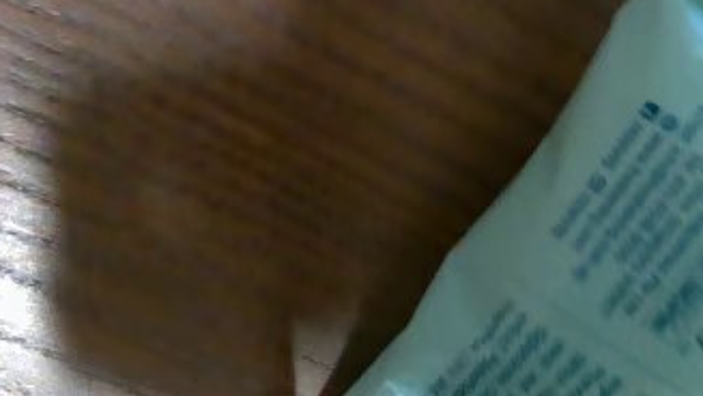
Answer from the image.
distance from camera to point (x=701, y=287)?
[1] 82 mm
[2] 127 mm
[3] 197 mm
Answer: 1
distance from camera to point (x=33, y=123)?
[1] 46 mm
[2] 85 mm
Answer: 2
distance from camera to point (x=463, y=194)?
[1] 49 mm
[2] 96 mm
Answer: 2
distance from camera to point (x=431, y=128)?
[1] 93 mm
[2] 28 mm
[3] 51 mm
Answer: 1
distance from camera to point (x=155, y=24)?
[1] 85 mm
[2] 131 mm
[3] 54 mm
Answer: 1
distance from camera to point (x=224, y=326)?
[1] 274 mm
[2] 95 mm
[3] 162 mm
Answer: 2
For this image, determine the depth of point (x=525, y=252).
[1] 41 mm
[2] 86 mm
Answer: 2
